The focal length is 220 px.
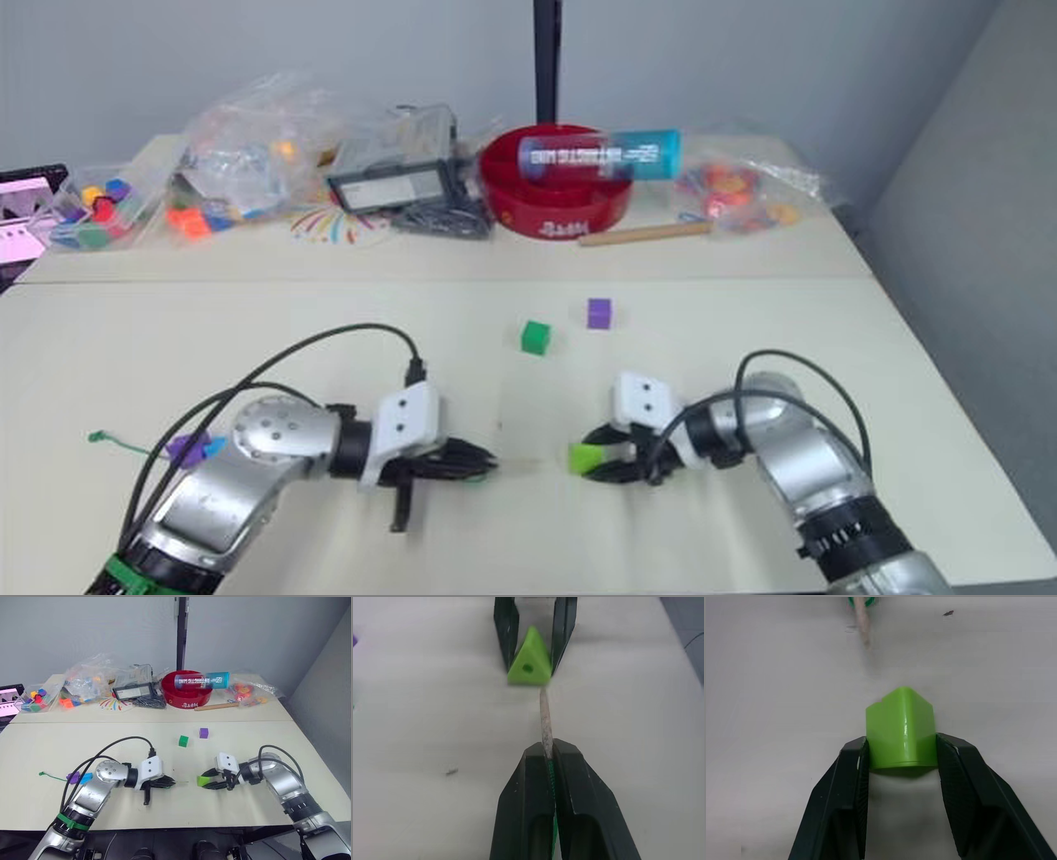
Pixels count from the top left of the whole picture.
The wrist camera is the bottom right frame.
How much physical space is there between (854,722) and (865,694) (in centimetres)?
1.6

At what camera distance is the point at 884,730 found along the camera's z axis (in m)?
0.088

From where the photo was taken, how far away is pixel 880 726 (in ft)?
0.295

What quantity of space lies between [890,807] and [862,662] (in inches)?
2.91

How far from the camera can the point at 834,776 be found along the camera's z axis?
67 mm

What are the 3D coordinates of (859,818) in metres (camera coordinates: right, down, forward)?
(-0.007, 0.028, 0.065)

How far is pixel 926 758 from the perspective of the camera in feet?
0.276

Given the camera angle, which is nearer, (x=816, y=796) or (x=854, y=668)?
(x=816, y=796)

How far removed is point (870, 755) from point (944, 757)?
30 millimetres

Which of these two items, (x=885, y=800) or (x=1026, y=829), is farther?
(x=885, y=800)

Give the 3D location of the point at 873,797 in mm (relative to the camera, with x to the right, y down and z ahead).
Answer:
(-3, 30, 92)

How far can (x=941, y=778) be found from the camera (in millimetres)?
86

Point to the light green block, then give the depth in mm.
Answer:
(901,729), 82 mm

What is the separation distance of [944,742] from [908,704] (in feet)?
0.068

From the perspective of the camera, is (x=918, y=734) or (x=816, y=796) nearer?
(x=816, y=796)

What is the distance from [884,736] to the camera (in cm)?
8.7

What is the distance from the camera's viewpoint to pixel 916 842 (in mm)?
83

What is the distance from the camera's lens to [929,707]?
98 millimetres
